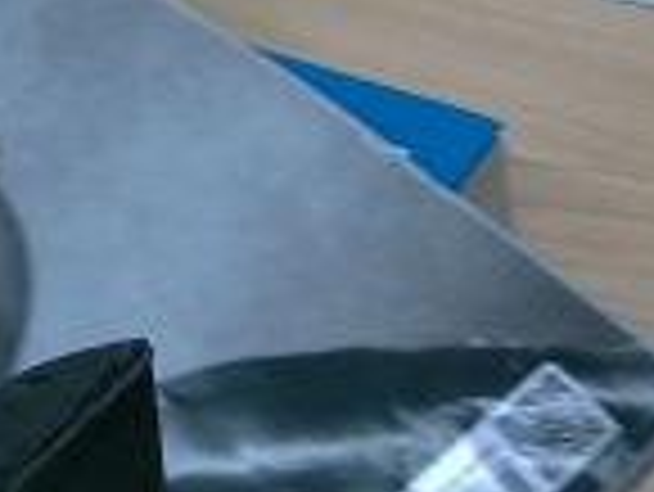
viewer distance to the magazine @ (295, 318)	15.6 centimeters
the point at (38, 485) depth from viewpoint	7.3 centimeters
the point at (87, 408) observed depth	8.1 centimeters
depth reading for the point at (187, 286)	16.6 centimeters
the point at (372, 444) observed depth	14.0 centimeters
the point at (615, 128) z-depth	24.3 centimeters
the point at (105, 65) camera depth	21.4 centimeters
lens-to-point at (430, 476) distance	13.5 centimeters
